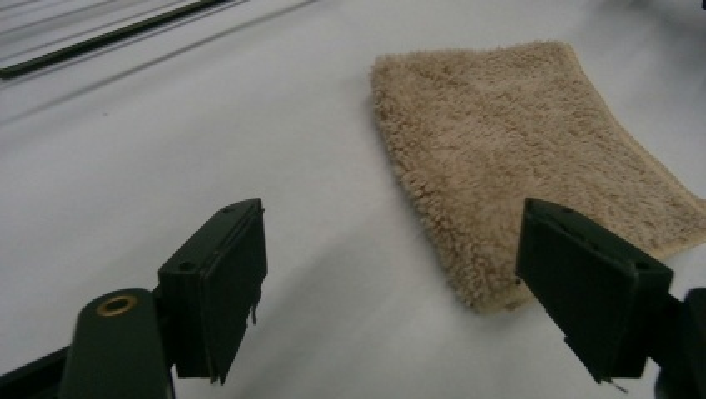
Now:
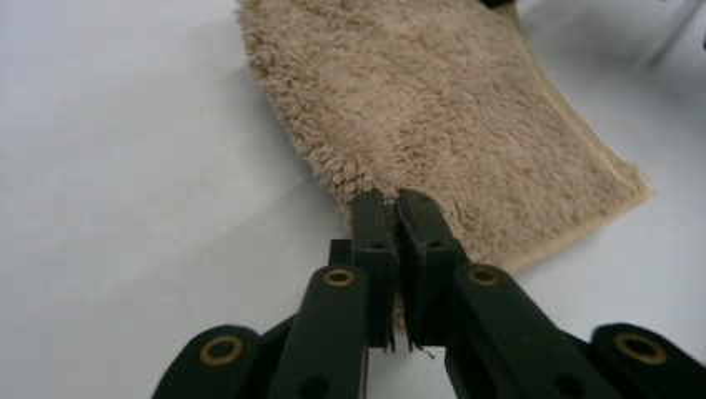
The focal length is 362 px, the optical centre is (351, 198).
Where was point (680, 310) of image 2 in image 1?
out of view
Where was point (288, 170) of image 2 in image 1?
[394, 213]
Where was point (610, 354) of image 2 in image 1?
on the gripper
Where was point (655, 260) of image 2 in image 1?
out of view
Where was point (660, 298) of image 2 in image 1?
out of view
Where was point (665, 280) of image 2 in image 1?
out of view
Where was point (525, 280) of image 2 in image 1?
hidden
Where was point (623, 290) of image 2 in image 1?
out of view
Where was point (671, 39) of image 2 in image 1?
out of view
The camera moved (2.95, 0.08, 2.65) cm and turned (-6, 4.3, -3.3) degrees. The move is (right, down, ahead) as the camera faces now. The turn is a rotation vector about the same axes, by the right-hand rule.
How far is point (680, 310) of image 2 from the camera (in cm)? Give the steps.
Match in image 1: out of view, so can't triangulate
Depth ≈ 14.4 cm
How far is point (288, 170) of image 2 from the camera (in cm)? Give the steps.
Match in image 1: (394, 213)
Lens distortion: small
Without the rotation = (394, 213) rotated by (6, -4.3, 3.3) degrees = (367, 177)
Shift in x = 367 − 288 = 79 px
Pixels from centre = 367 − 351 = 16 px
Depth = (focal length × move right − pixels from centre × move ahead) / shift = (362 × 2.95 − 16 × 2.65) / 79 = (1067.9 − 42.4) / 79 = 1025.5 / 79 = 13.0 cm
